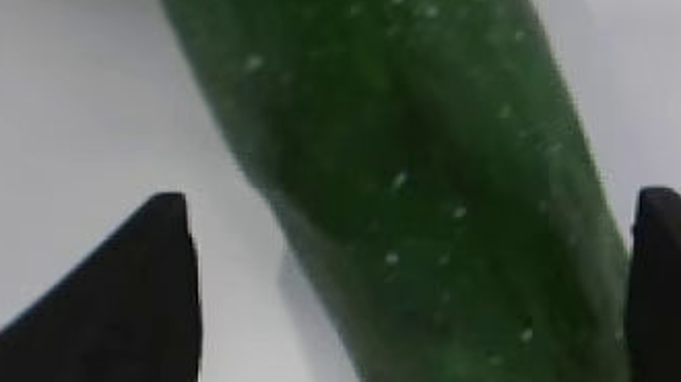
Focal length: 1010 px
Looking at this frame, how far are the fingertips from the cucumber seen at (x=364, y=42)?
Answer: It's 2.8 centimetres.
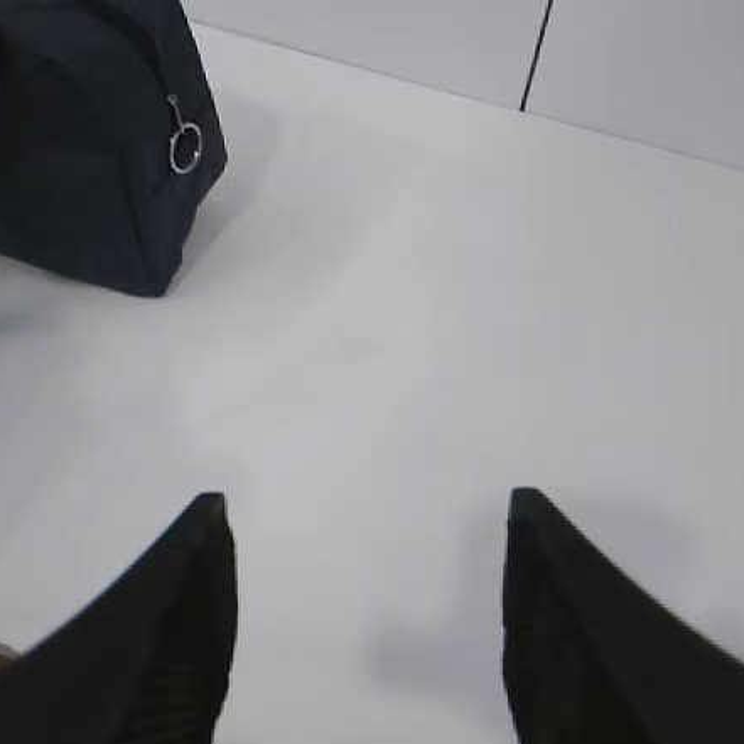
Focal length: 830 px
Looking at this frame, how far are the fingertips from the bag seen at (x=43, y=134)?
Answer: It's 39.1 centimetres.
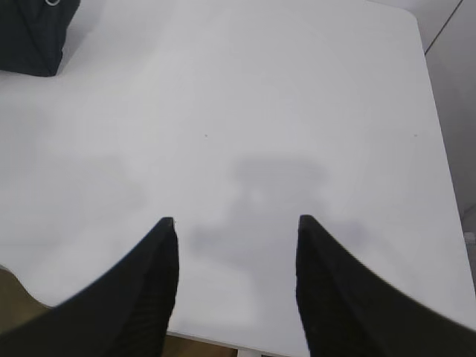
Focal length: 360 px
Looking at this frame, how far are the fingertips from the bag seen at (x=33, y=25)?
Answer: It's 38.6 centimetres.
